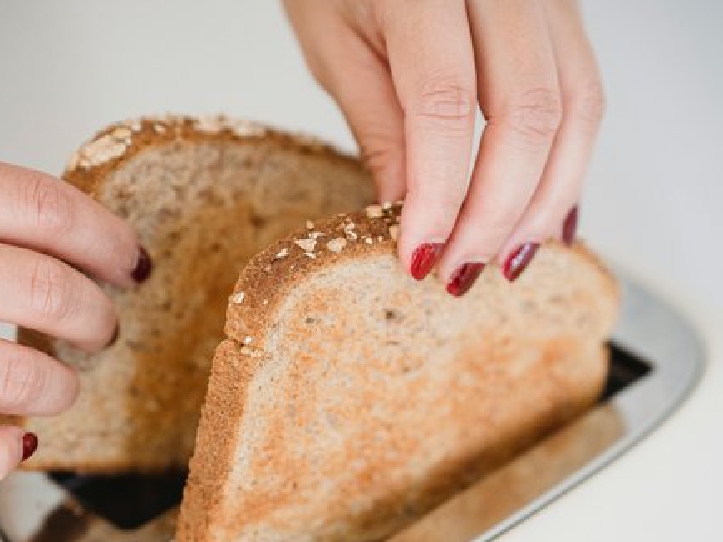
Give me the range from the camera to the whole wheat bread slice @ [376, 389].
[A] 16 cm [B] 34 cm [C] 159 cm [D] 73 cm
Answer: B
